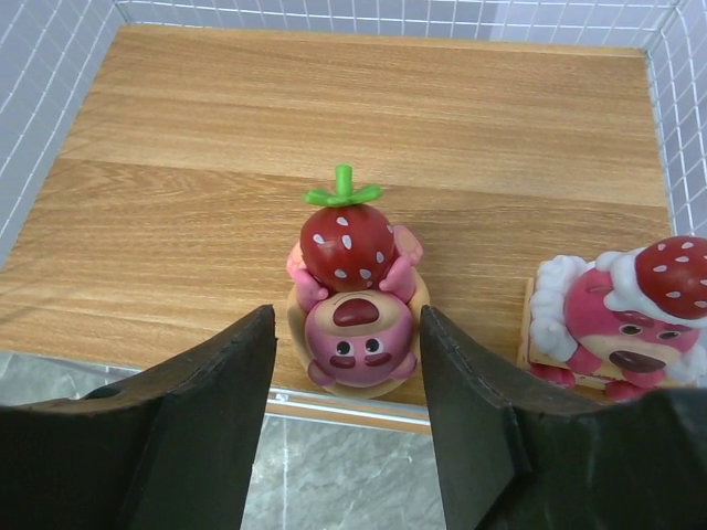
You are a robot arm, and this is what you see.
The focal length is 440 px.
- Is the pink-and-red toy at 359,295 left or right of the gripper, and by how much? [centimetres] Count right as positive.
= +0.4
- How far forward is the strawberry toy at 347,240, measured from the fingertips along where the gripper points? [centimetres]
= 0.8
- If the jaws kept going straight ahead, would they pass within 1 centimetre of the strawberry toy at 347,240? Yes or no?
= no
- Checking: how far is the pink-and-red toy at 359,295 from my camera right now? [centimetres]
= 13.9
